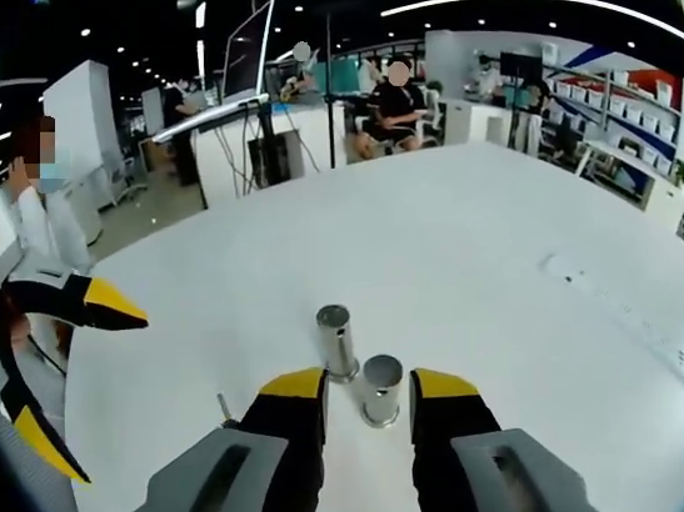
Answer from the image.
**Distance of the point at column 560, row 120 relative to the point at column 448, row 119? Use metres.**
2.473 metres

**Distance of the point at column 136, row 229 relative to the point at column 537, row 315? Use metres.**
3.016 metres

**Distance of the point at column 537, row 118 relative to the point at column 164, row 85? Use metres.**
5.495 metres

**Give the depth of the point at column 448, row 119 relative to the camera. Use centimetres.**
285.7 centimetres

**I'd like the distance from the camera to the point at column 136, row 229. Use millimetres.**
2119 millimetres

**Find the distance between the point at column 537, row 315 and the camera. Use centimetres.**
19.8 centimetres

